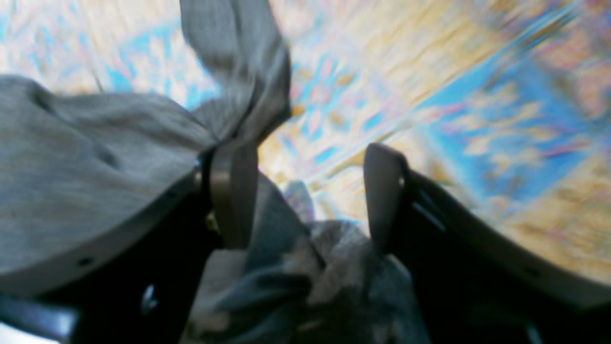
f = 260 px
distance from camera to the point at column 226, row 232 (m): 0.09
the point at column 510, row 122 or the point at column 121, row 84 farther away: point at column 121, row 84
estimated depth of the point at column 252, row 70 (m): 0.20
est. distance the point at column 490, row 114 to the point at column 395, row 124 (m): 0.07
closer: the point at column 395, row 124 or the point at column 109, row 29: point at column 395, row 124
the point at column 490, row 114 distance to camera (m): 0.18
